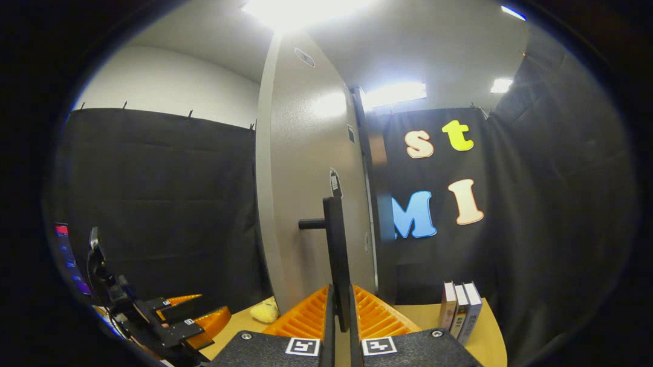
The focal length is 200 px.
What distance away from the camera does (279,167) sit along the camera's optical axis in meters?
0.146

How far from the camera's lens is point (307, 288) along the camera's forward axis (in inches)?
5.36

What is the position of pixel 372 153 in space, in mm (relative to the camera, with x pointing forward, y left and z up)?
(460, -112, 83)

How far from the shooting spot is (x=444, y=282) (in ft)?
2.446

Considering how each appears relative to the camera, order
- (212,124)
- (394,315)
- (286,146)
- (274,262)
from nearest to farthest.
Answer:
1. (394,315)
2. (274,262)
3. (286,146)
4. (212,124)

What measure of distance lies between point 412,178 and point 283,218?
1052 millimetres

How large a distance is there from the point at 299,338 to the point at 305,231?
0.345 feet

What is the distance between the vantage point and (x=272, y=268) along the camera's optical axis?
0.124m

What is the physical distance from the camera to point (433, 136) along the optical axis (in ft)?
3.604

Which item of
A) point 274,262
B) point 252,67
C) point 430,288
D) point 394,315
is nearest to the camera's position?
point 394,315

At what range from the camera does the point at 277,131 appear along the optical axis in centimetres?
15.3

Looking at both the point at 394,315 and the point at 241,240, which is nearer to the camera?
the point at 394,315

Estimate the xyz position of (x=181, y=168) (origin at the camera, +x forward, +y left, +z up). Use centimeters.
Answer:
(81.9, 76.9, 10.7)

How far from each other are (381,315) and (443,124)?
4.568 ft

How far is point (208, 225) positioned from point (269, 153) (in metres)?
0.961

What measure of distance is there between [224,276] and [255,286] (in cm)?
18.5

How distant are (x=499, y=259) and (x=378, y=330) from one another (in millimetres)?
1066

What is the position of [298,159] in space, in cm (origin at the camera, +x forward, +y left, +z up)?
(17.5, 2.5, 2.5)

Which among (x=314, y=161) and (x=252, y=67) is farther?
(x=252, y=67)

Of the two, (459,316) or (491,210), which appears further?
(491,210)

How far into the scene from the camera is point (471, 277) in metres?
0.683

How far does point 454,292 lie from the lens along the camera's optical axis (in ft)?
1.124

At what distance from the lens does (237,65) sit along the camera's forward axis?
5.455ft
